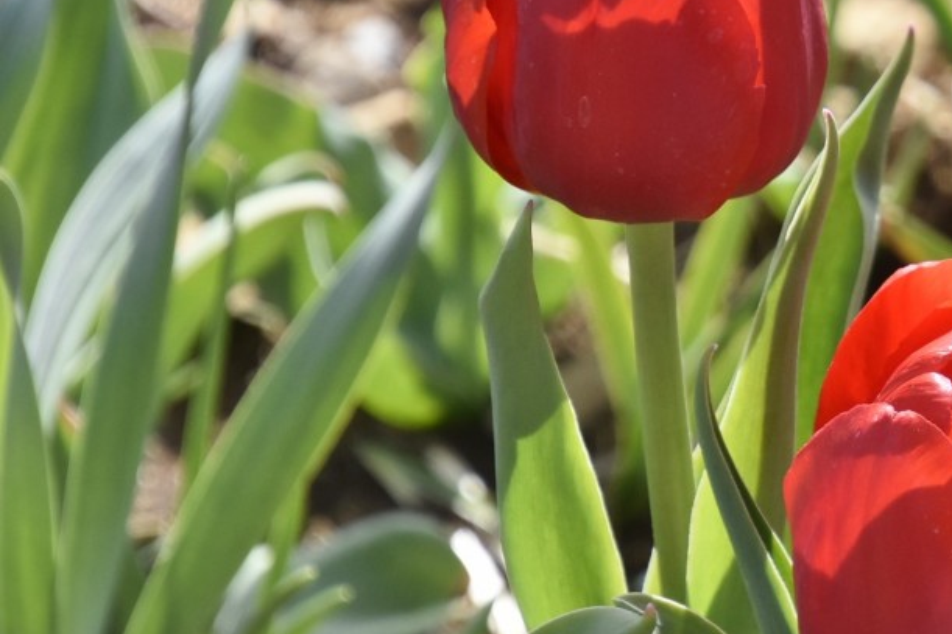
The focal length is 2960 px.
1. When you look at this photo, can you tell me which of the two, the red petal @ <907, 583> or the tulip stem @ <661, 401>, is positioned farther away from the camera that took it?
The tulip stem.
2. i need the depth for the green leaf @ <539, 454>
[cm]
About 45.1 cm.
3. Tell me if point <831, 479> is farther away than point <511, 349>.
No.
4. Judge whether point <887, 421> lies more than 30 cm away from the camera.
Yes.
5. So how far is the red petal @ <907, 583> from the tulip stem @ <661, 401>, in cm?
About 7.5 cm.
